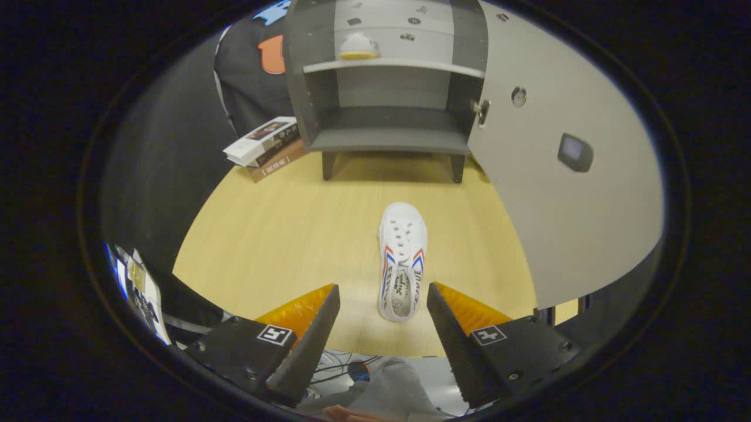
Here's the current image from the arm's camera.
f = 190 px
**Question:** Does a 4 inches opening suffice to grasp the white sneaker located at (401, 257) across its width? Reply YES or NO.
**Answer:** YES

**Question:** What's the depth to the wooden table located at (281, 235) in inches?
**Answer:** In camera coordinates, the wooden table located at (281, 235) has a depth of 14.3 inches.

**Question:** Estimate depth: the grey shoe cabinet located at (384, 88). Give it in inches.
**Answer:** Seen from the camera, the grey shoe cabinet located at (384, 88) lies at a depth of 19.2 inches.

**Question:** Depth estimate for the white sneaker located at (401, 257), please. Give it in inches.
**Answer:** The depth of the white sneaker located at (401, 257) is 11.2 inches.

